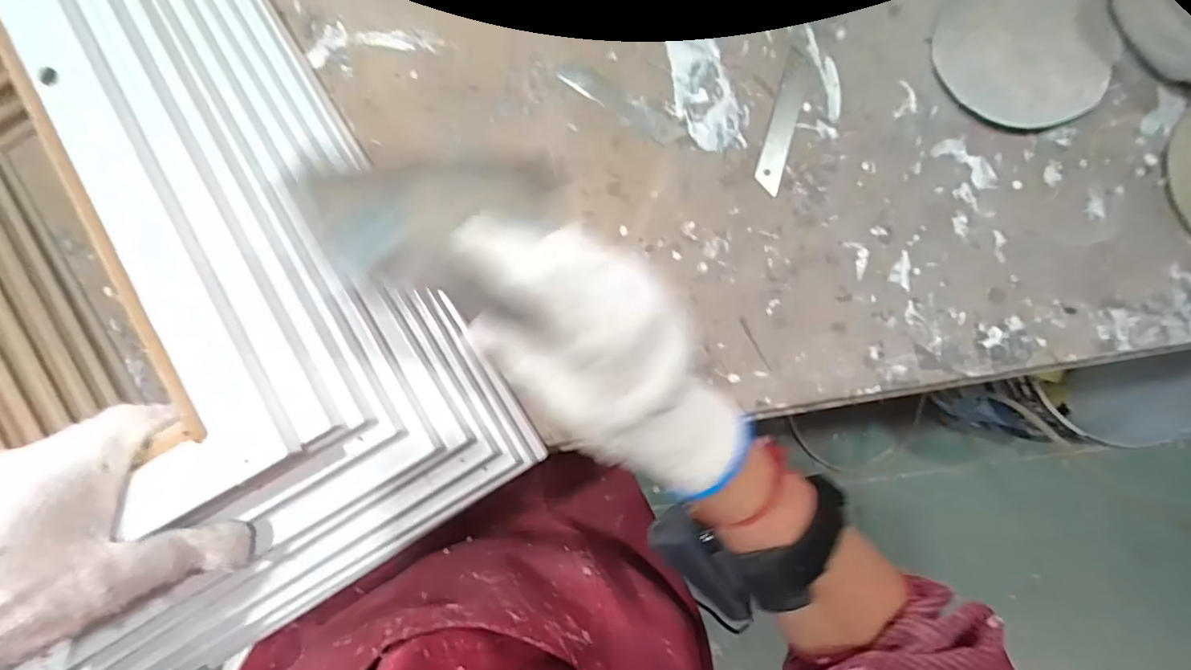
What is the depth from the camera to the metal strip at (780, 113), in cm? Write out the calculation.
Edge pixels: (803, 53), (764, 189)
Actual size across the view ≈ 9.9 cm
Size in pixels = sqrt((803 - 764)^2 + (189 - 53)^2) = 141 px
Focal length ≈ 530 px
Distance = focal length * actual size / size in pixels = 530 * 9.9 / 141 = 37.2 cm
